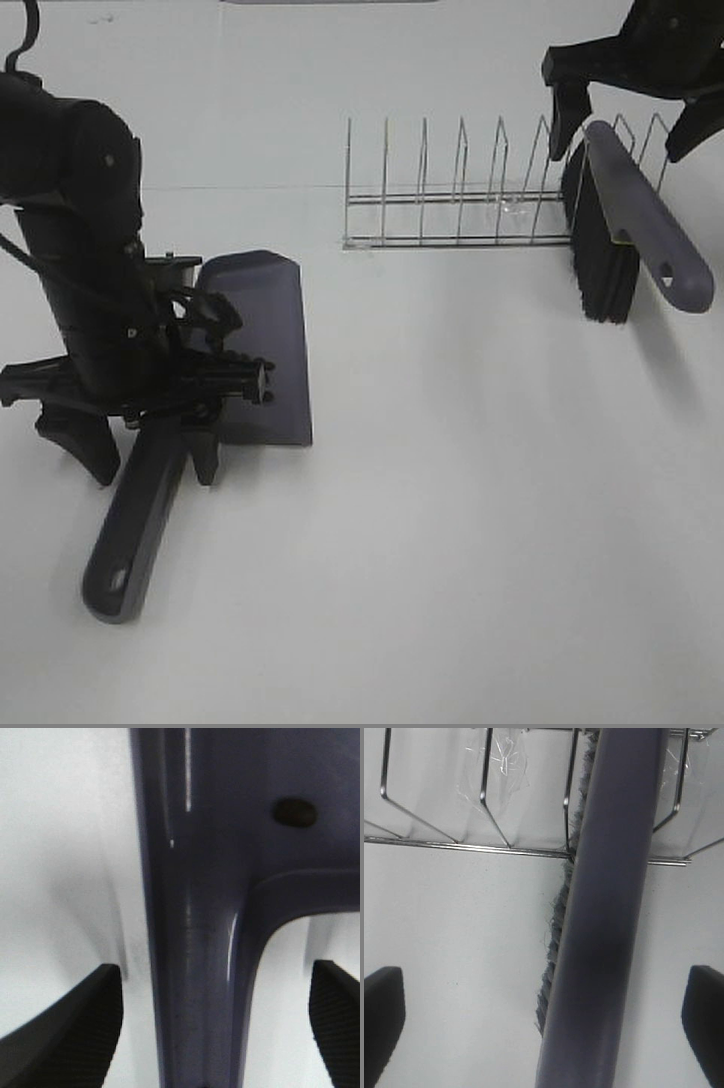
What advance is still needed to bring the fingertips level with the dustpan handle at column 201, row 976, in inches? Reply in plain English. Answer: The dustpan handle at column 201, row 976 is 0.5 in ahead.
